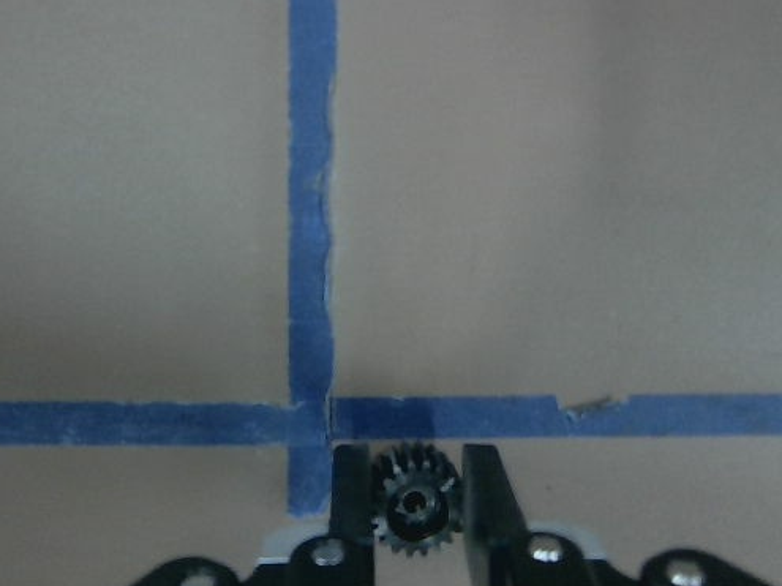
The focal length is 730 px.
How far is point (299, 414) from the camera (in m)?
0.161
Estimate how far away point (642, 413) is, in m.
0.165
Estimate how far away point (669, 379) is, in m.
0.164
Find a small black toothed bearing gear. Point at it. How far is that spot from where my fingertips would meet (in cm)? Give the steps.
Where the fingertips would meet: at (414, 489), depth ≈ 16.0 cm
Small black toothed bearing gear: at (414, 480), depth ≈ 15.4 cm
Forward = object depth - fingertip depth = 15.4 - 16.0 = -0.6 cm
Right of the fingertips ≈ 0.0 cm
Down from the fingertips ≈ -0.4 cm
Total distance = √(forward² + right² + down²) = √((-0.6)² + 0.0² + (-0.4)²) = 0.7 cm
